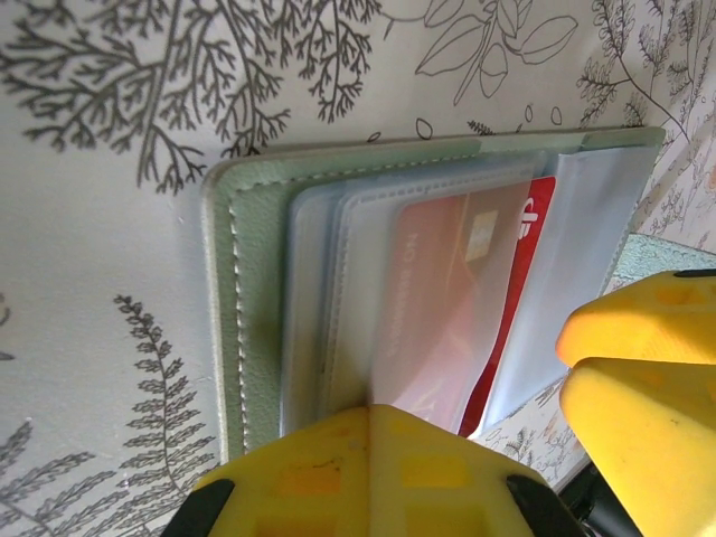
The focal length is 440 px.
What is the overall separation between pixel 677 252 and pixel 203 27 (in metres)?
0.21

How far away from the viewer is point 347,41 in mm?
64

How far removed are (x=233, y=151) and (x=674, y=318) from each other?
11.0 cm

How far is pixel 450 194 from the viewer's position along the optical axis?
0.270 ft

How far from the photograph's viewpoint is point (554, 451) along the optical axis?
0.914ft

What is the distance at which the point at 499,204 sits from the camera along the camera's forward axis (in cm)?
9.5

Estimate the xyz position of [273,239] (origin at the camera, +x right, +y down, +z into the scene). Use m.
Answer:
(-0.013, -0.004, 0.066)

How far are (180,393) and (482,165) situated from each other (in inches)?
2.83

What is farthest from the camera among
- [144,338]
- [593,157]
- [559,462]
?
[559,462]

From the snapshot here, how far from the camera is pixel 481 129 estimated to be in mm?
92

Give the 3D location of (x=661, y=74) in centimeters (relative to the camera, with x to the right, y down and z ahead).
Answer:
(9.6, -6.2, 13.8)

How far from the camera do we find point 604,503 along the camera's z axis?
39.3cm

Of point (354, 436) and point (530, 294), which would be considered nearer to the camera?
point (354, 436)

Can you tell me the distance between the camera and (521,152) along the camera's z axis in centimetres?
10.2

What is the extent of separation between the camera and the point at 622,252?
0.606 ft

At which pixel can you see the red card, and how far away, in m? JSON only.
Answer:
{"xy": [448, 291], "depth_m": 0.094}

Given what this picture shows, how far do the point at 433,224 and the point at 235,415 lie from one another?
0.165 ft

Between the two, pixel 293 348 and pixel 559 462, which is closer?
pixel 293 348
